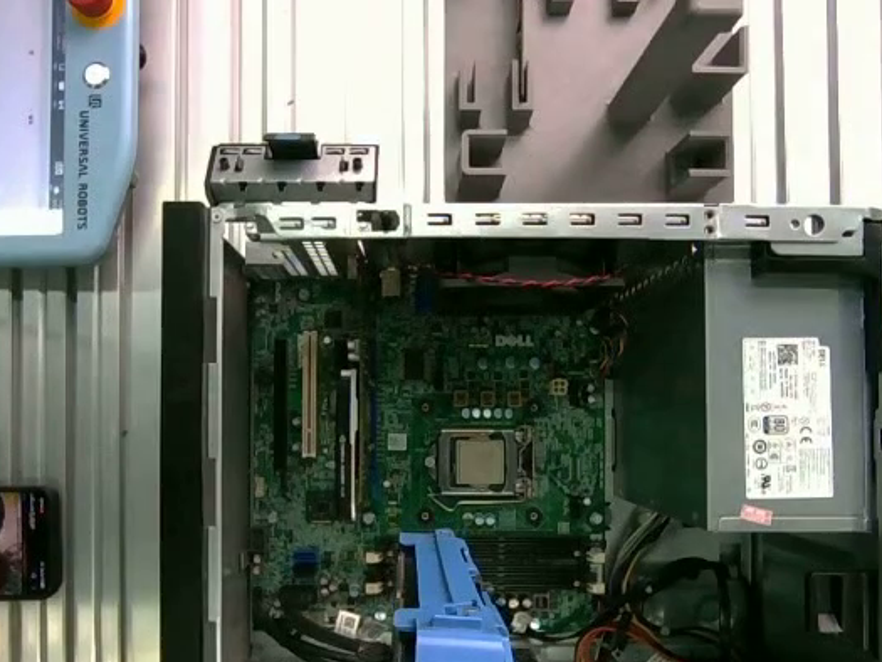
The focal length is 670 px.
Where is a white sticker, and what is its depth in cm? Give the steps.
Position in the image: (787, 370)
Endpoints: (785, 339), (790, 498)
Size in the image = √((790 - 785)² + (498 - 339)²) = 159 px
Physical size ≈ 7.7 cm
Distance from the camera = focal length · physical size / size in the image = 670 · 7.7 / 159 = 32.4 cm
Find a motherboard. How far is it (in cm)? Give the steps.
Position in the image: (405, 415)
Endpoints: (254, 449), (603, 449)
Size in the image = 603 - 254 = 349 px
Physical size ≈ 24.0 cm
Distance from the camera = focal length · physical size / size in the image = 670 · 24.0 / 349 = 46.1 cm
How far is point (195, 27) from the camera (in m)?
0.481
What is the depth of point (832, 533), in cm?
33.9
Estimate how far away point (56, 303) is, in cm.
47.6
